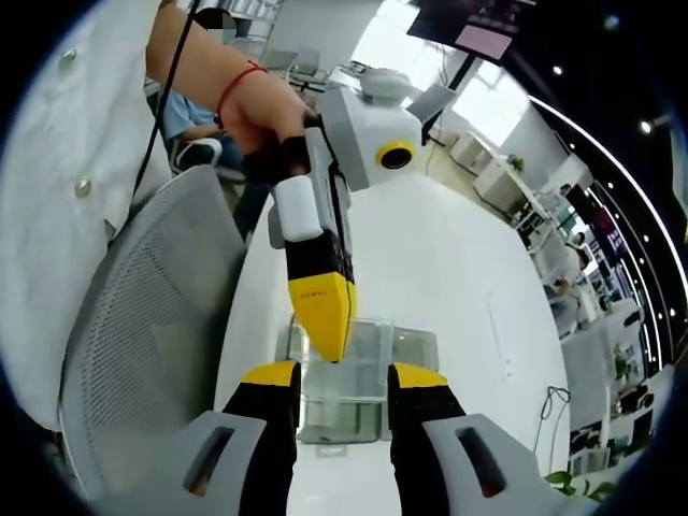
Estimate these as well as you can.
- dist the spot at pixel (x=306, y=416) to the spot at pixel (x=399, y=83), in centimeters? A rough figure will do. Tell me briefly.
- distance from the spot at pixel (x=306, y=416) to the spot at pixel (x=399, y=83) is roughly 34 centimeters
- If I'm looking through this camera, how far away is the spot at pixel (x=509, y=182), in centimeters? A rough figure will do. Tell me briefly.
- The spot at pixel (x=509, y=182) lies at roughly 289 centimeters from the camera.
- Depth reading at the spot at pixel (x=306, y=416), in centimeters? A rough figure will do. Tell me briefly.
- The spot at pixel (x=306, y=416) is at a depth of 24 centimeters.
